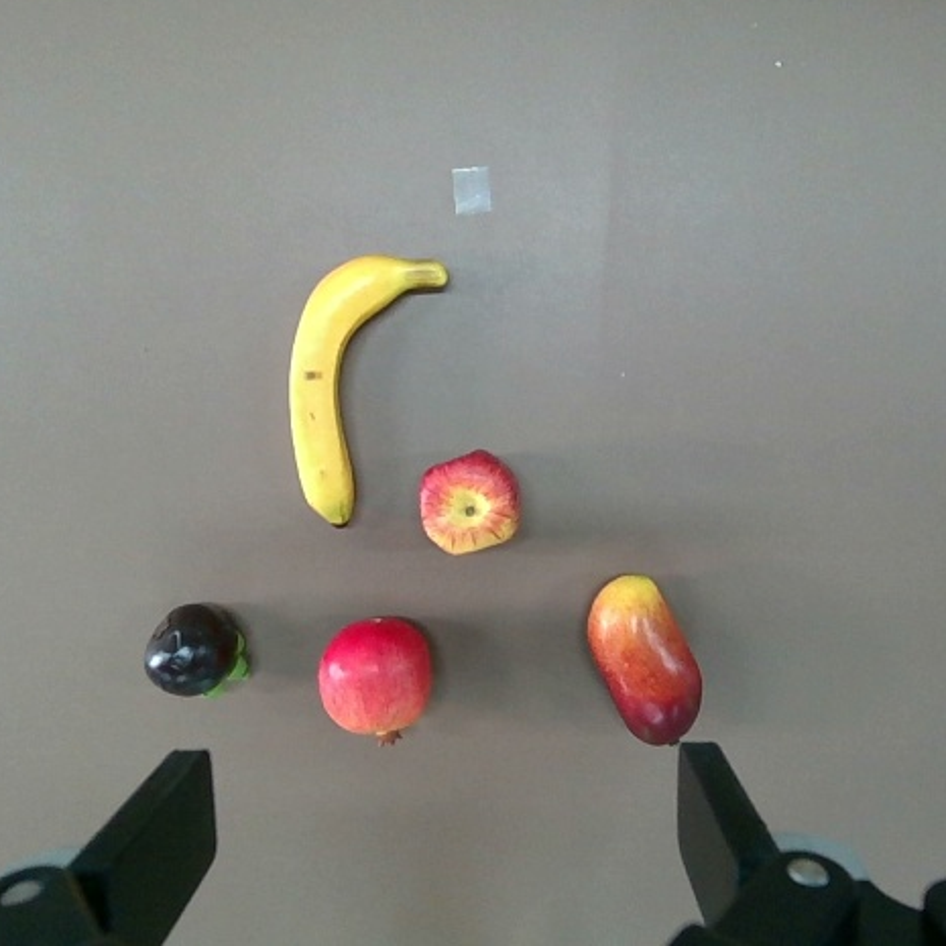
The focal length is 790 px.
Sweeping your eyes across from the left edge, would the fruit group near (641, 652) be seen before or after the midpoint?
after
If the banana were spun around to face directly toward the fruit group, which side of the picture would it be facing, right or left?
right
